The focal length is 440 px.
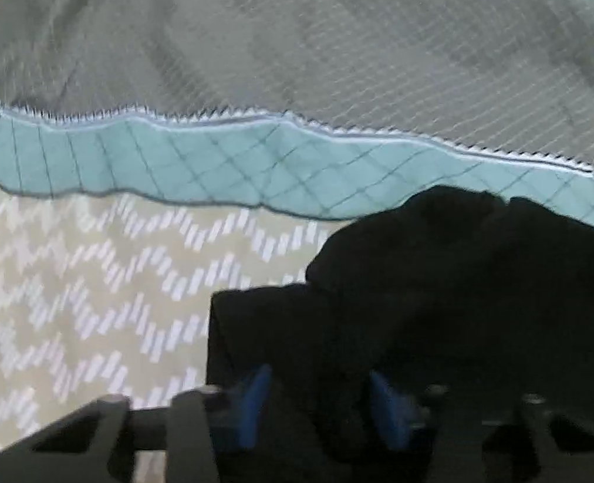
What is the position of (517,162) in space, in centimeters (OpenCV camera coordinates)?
(15.2, -5.7, 27.3)

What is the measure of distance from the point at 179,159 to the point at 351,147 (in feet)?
0.38

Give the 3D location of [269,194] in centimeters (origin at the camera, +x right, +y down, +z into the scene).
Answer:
(-1.6, -2.8, 25.9)

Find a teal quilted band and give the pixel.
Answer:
(208, 164)

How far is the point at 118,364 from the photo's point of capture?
0.18 metres

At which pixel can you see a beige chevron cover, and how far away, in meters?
[19, 310], 0.213 meters

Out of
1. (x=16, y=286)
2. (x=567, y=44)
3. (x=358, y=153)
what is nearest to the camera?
(x=16, y=286)

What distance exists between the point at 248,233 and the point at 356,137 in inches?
4.24

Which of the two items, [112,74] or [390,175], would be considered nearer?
[390,175]

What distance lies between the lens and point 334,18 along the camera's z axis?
36.9 centimetres

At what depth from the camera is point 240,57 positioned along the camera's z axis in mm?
354

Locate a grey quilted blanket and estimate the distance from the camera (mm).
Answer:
(313, 40), 361 mm

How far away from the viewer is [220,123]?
1.017ft

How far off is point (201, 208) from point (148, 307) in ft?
0.24

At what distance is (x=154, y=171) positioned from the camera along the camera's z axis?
0.28m

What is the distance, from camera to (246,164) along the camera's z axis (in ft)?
0.92

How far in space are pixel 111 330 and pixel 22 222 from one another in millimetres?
141

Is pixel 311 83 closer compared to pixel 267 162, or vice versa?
pixel 267 162

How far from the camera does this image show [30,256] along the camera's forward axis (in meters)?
0.24

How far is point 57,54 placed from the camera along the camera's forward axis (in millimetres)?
373
